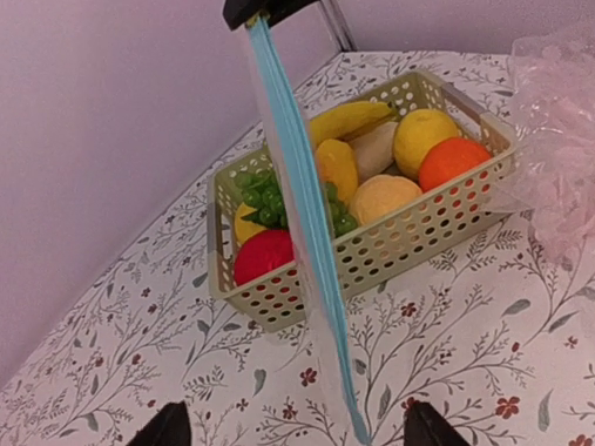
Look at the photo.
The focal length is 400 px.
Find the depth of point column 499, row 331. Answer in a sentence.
The distance between the lens and point column 499, row 331 is 28.0 centimeters.
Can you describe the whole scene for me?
A beige basket with small holes sits on a surface with a floral pattern and holds a mix of colourful fruit, including a banana and green grapes. A pale blue strip hangs across the front of the view, and a crinkled, see-through item is on the right. Dark gripper parts show at the top and bottom edges.
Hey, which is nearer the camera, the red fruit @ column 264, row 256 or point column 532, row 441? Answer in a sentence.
Between the red fruit @ column 264, row 256 and point column 532, row 441, the one that comes first in depth is point column 532, row 441.
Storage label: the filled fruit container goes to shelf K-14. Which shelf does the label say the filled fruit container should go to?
The label says it should go to shelf K-14.
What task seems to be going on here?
The gripper seems to be handling or sorting fruit, though the exact step isn't clear.
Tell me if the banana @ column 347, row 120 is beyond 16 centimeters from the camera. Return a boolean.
true
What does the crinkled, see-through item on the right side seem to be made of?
Thin clear plastic
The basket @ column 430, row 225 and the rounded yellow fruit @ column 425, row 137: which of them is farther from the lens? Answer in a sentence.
Of the basket @ column 430, row 225 and the rounded yellow fruit @ column 425, row 137, the one farther from the camera is the rounded yellow fruit.
